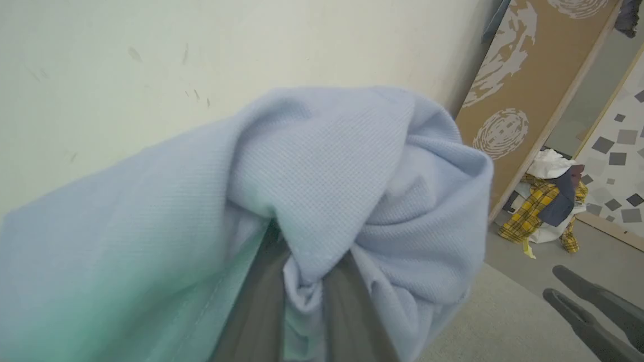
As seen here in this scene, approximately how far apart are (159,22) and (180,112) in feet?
0.403

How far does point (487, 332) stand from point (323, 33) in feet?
1.742

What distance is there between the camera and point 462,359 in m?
0.359

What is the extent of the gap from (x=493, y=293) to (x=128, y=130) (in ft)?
2.087

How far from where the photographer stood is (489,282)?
0.513m

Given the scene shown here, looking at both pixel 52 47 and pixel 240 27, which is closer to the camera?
pixel 52 47

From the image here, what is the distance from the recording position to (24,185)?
323mm

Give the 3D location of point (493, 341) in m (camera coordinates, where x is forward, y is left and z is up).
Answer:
(0.399, -0.241, -0.226)

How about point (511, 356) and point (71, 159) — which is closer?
point (71, 159)

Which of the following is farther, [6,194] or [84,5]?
[6,194]

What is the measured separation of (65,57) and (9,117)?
0.093 meters

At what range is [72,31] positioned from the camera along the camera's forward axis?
0.280 m

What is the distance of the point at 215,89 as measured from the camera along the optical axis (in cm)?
41.6

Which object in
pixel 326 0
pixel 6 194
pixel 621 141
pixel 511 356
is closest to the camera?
pixel 6 194

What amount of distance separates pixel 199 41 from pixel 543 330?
697 mm

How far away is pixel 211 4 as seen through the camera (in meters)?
0.354

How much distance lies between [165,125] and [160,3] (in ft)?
0.529

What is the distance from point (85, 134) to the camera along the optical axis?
0.339 metres

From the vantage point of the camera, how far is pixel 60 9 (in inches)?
10.41

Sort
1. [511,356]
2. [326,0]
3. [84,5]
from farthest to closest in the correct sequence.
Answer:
1. [326,0]
2. [511,356]
3. [84,5]

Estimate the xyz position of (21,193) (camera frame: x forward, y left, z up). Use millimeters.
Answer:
(324, 381, -17)

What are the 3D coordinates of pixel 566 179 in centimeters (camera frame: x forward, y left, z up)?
(128.0, -112.2, 0.6)

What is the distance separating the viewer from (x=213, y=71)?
1.318 ft
